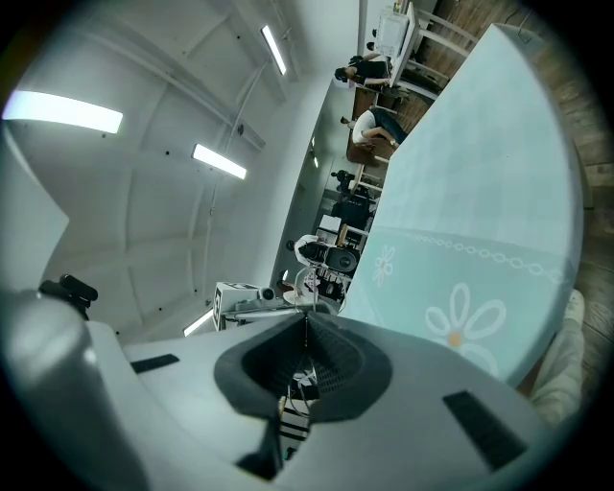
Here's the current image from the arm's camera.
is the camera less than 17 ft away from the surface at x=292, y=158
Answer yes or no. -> Yes
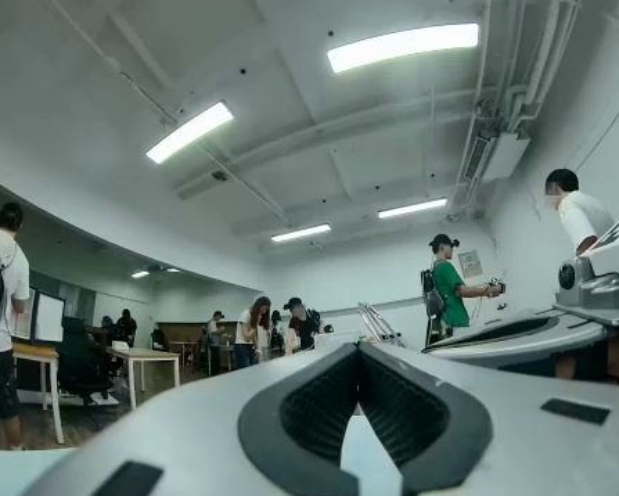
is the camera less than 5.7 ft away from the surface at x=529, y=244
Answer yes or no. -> No
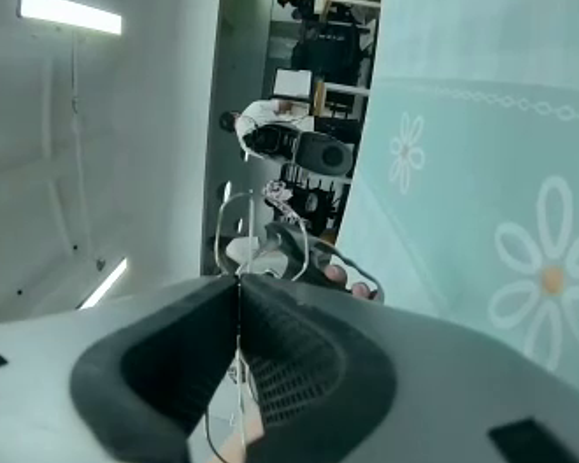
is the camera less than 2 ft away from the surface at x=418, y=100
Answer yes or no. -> Yes
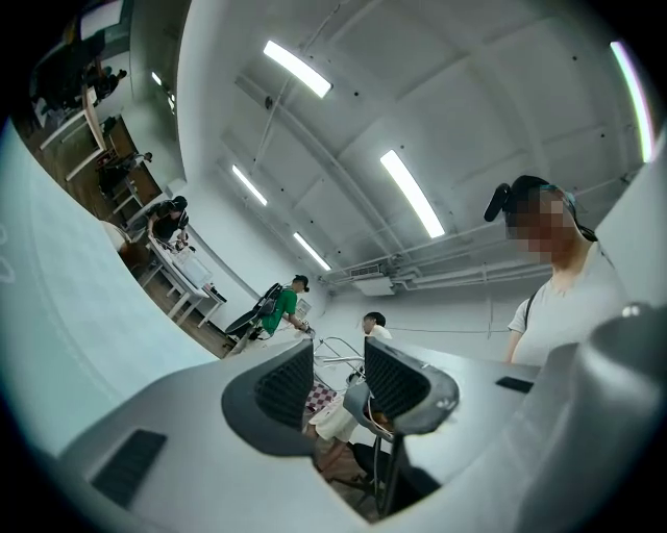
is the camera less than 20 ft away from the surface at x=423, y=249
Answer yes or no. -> Yes
